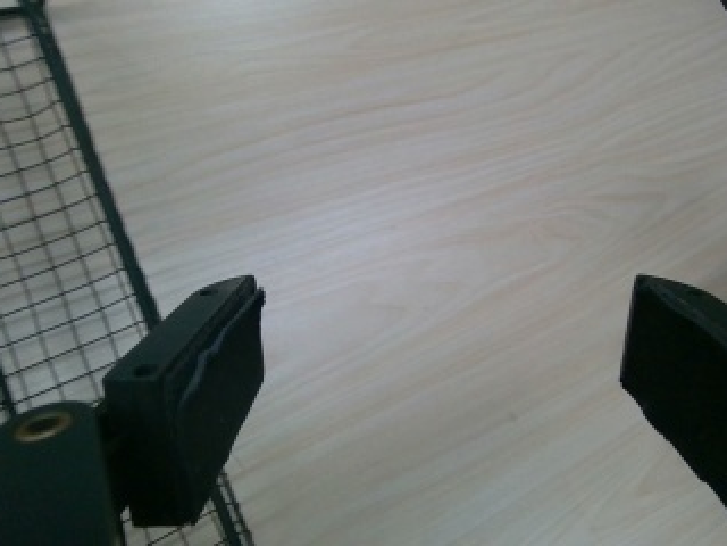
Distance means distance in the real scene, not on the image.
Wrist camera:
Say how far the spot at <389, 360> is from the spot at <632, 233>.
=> 21.3 centimeters
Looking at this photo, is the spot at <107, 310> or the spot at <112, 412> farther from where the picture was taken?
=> the spot at <107, 310>
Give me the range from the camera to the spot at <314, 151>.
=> 31.7 centimeters
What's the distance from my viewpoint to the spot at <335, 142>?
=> 32.2 centimeters
